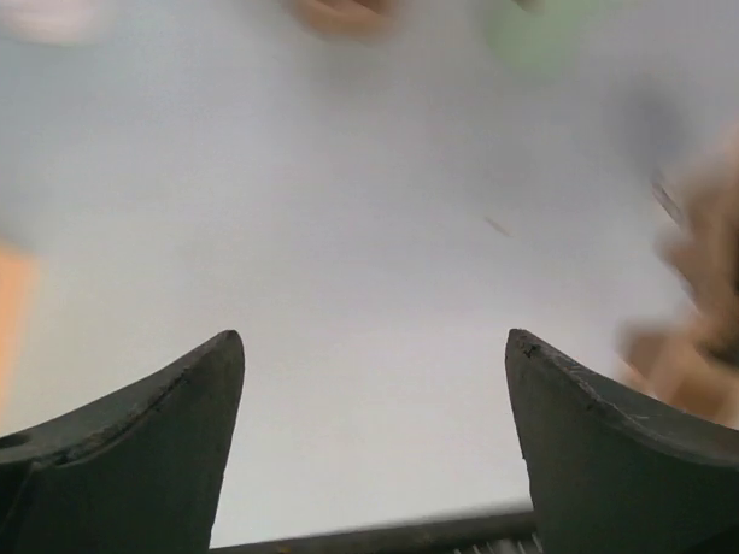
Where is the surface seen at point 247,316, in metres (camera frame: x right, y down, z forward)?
(-0.109, 0.035, 0.469)

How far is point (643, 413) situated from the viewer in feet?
0.282

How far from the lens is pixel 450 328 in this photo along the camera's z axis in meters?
0.509

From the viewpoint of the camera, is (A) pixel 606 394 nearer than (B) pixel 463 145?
Yes

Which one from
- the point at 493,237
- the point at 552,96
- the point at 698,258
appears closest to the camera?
the point at 698,258

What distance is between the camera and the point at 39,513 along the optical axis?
2.39 inches

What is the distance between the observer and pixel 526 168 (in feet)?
1.842

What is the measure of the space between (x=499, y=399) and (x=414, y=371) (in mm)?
92

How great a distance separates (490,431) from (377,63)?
1.288ft

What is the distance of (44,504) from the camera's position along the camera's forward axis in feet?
0.202

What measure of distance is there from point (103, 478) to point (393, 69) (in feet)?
1.764

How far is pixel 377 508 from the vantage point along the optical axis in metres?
0.464

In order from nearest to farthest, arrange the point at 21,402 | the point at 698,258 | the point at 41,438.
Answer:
the point at 41,438, the point at 698,258, the point at 21,402

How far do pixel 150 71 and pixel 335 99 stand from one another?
17.6 cm

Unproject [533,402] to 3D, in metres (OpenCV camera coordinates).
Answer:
(0.039, 0.030, 0.122)

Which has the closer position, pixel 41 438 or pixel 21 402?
pixel 41 438

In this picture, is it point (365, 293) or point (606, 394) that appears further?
point (365, 293)

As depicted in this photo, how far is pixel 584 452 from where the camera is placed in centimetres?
9.3

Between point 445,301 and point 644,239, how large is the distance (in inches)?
10.05

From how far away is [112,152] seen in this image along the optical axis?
0.468 meters

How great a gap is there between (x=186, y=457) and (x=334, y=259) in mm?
394

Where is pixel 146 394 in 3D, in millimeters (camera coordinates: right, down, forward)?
(-42, 22, 98)

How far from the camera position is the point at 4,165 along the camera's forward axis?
0.446 m
